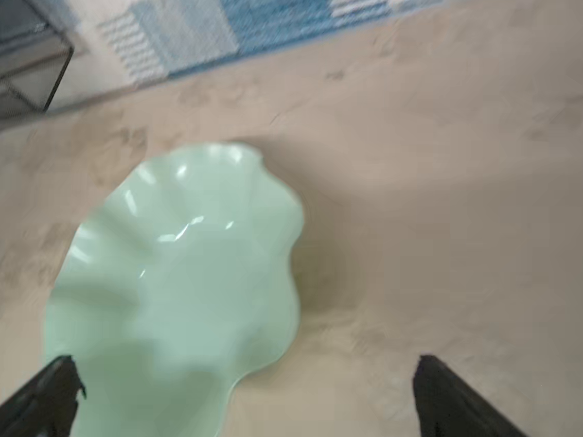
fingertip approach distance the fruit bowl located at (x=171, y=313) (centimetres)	17.0
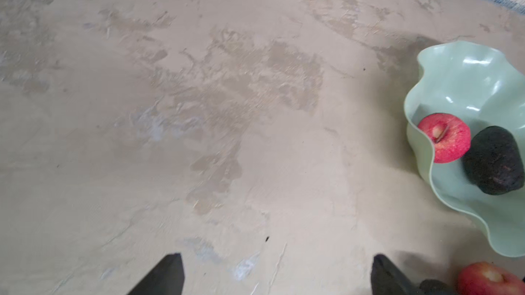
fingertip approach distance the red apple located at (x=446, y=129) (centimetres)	17.3
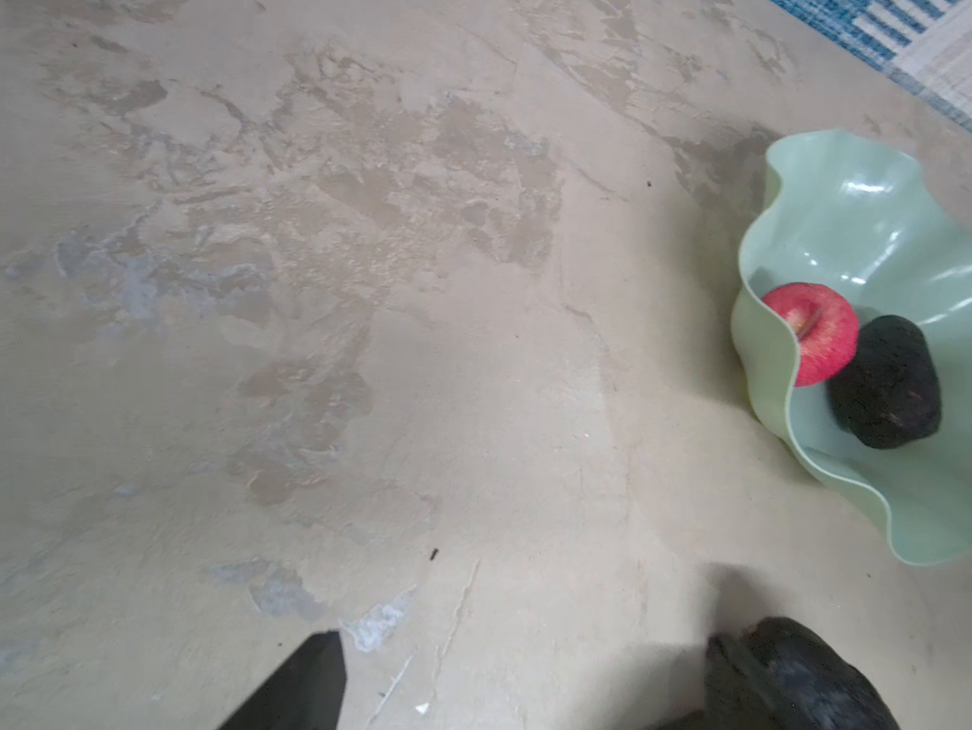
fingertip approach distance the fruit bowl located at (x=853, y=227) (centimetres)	26.0
